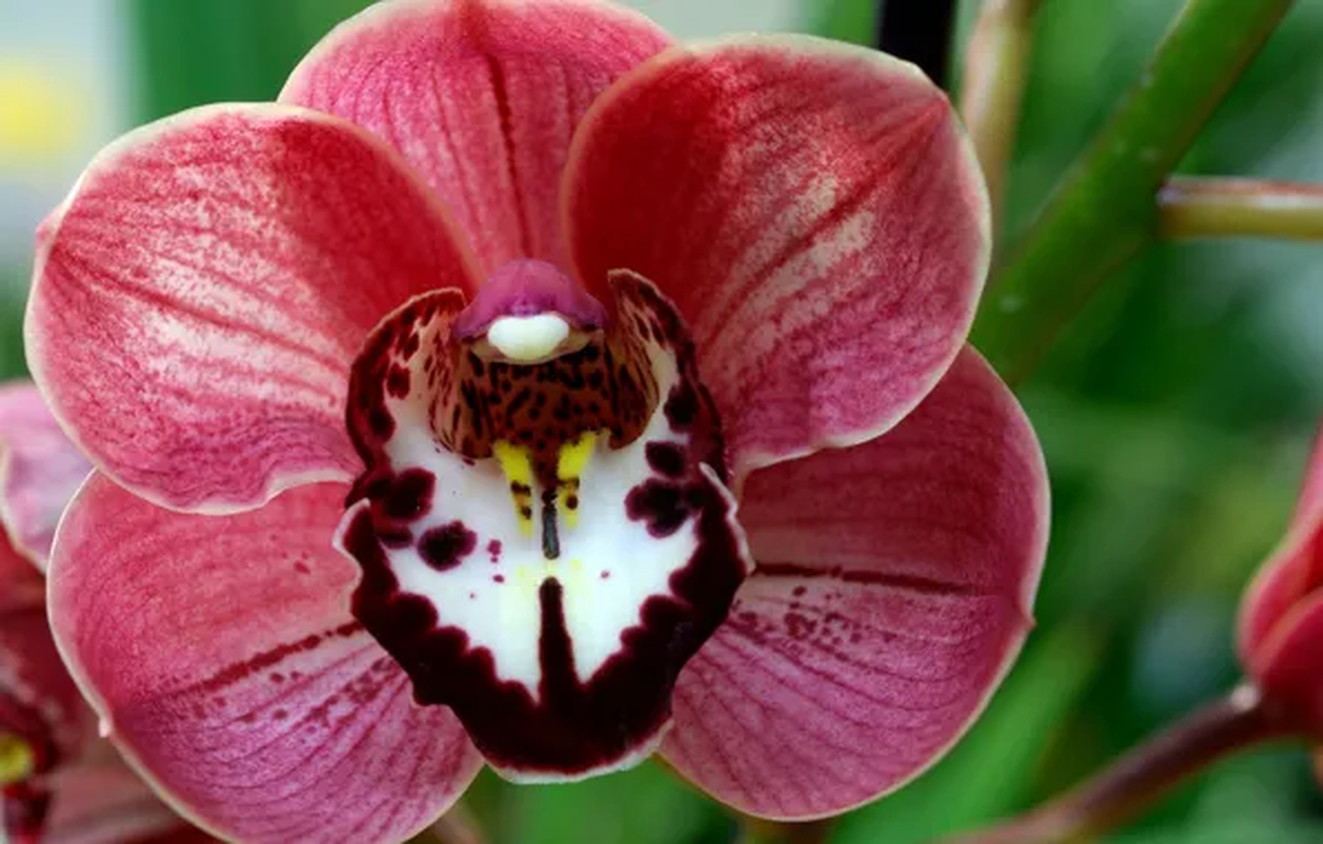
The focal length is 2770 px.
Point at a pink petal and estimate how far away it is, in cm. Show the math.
Position in the image: (869, 609)
Edge pixels: (731, 805), (1011, 396)
Span in pixels = √((1011 - 731)² + (805 - 396)²) = 496 px
True span ≈ 4.0 cm
Distance from the camera = focal length × true span / span in pixels = 2770 × 4.0 / 496 = 22.3 cm
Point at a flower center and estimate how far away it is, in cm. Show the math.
Position in the image: (540, 516)
Edge pixels: (509, 267), (576, 774)
Span in pixels = √((576 - 509)² + (774 - 267)²) = 511 px
True span ≈ 4.0 cm
Distance from the camera = focal length × true span / span in pixels = 2770 × 4.0 / 511 = 21.7 cm
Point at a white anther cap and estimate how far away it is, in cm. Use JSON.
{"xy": [529, 336], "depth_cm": 21.2}
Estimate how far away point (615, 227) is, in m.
0.220
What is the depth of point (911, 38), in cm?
23.2
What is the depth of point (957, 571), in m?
0.222
